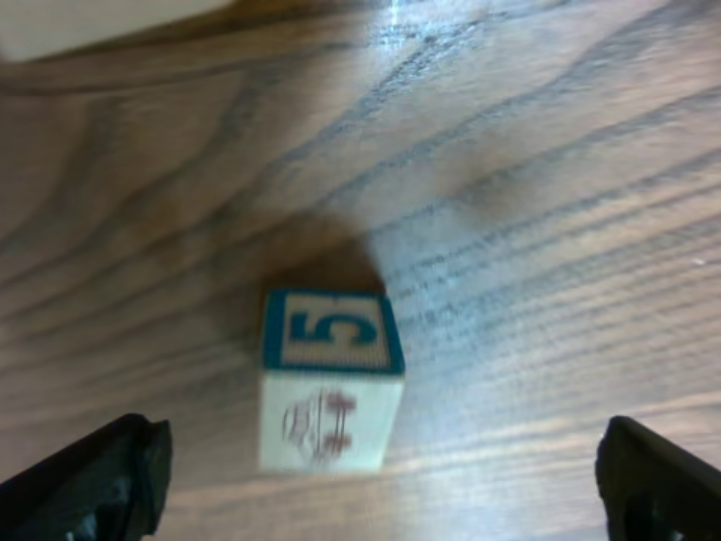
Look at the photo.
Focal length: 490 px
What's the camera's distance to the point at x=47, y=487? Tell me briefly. About 6.6 centimetres.
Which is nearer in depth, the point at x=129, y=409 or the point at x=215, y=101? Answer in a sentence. The point at x=215, y=101 is nearer.
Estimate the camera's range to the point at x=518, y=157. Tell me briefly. Around 10.6 centimetres.
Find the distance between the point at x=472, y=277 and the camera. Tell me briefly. 12.3 centimetres from the camera.
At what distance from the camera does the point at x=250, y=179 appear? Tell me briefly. Roughly 10.4 centimetres.
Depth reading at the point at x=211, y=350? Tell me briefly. 12.9 centimetres.
